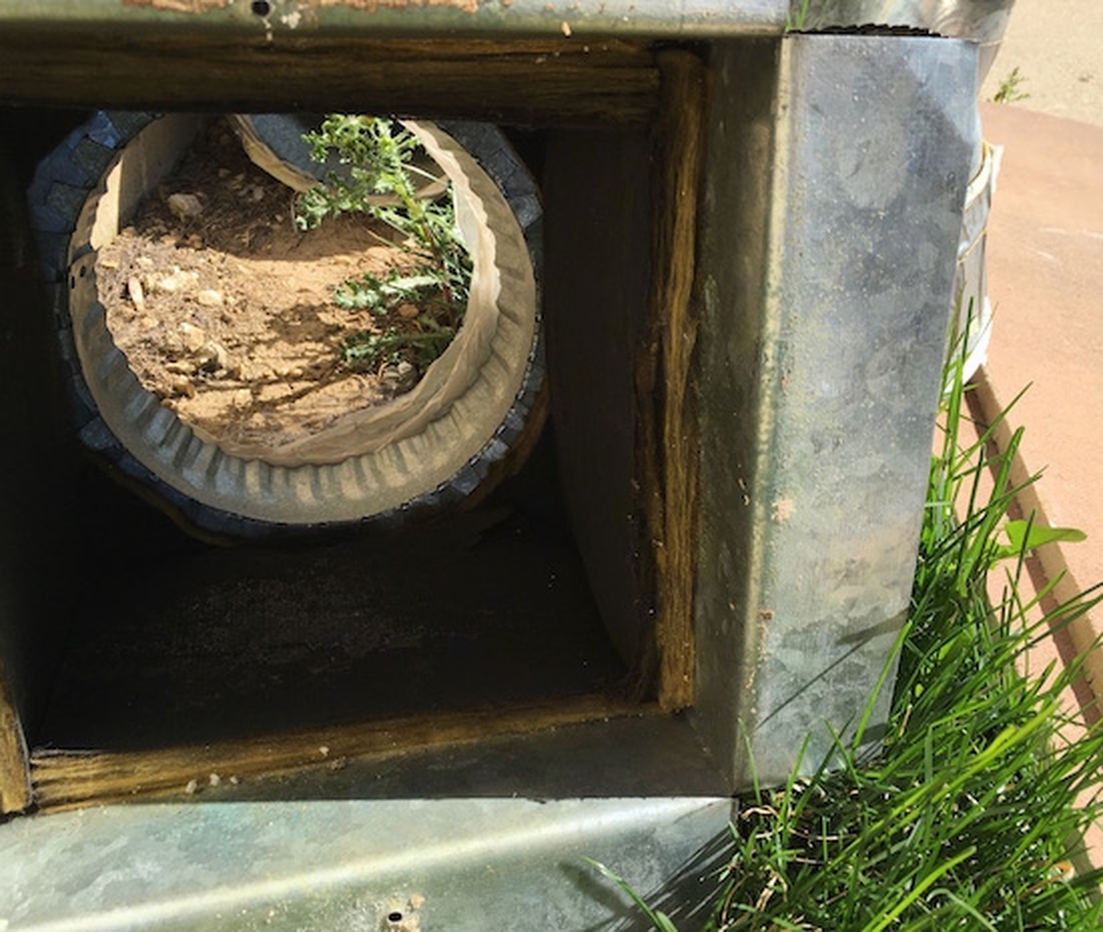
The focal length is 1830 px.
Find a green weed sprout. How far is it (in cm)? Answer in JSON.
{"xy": [416, 235], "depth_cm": 142.4}
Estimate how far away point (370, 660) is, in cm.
80.1
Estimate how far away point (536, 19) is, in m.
0.602
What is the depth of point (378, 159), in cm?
140.9
